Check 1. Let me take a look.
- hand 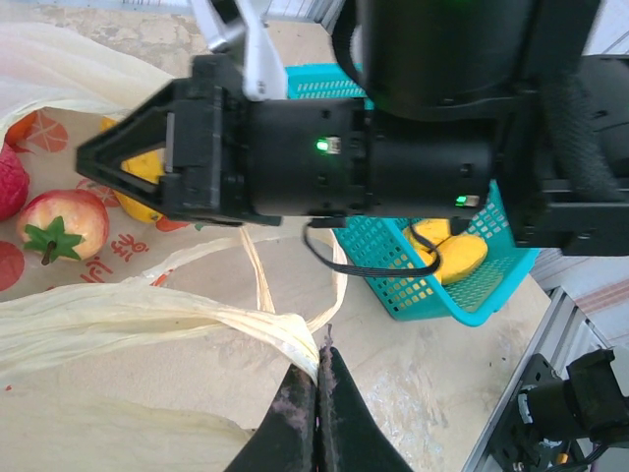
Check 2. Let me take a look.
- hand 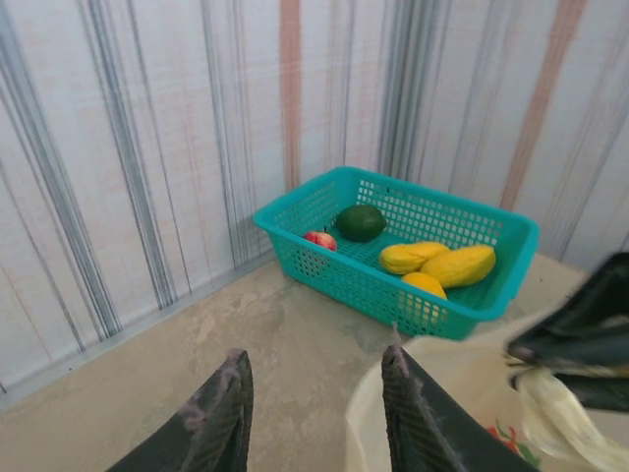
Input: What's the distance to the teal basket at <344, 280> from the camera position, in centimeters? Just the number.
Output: 51.0
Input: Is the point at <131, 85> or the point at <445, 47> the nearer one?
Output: point at <131, 85>
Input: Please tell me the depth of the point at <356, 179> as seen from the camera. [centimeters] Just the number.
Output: 71.2
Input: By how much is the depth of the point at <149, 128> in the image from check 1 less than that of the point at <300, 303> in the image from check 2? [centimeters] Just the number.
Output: 38.7
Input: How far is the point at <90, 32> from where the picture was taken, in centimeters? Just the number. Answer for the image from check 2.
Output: 38.1
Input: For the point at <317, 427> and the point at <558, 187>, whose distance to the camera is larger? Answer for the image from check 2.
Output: point at <558, 187>
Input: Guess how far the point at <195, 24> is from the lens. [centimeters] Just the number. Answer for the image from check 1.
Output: 57.8
